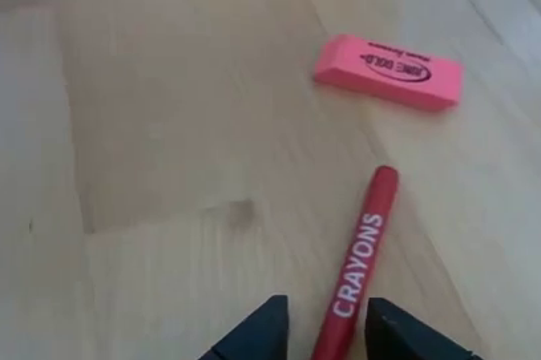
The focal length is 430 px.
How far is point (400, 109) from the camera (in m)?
0.14
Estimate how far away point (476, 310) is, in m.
0.12
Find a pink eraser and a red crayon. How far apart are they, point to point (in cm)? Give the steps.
Pink eraser: pixel (387, 72), depth: about 14.2 cm
Red crayon: pixel (340, 312), depth: about 10.5 cm
Offset in the image plane: about 7.6 cm
Depth offset = 14.2 - 10.5 = 3.7 cm
Distance = sqrt(offset in the image plane^2 + depth offset^2) = sqrt(7.6^2 + 3.7^2) = 8.5 cm
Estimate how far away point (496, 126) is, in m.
0.14
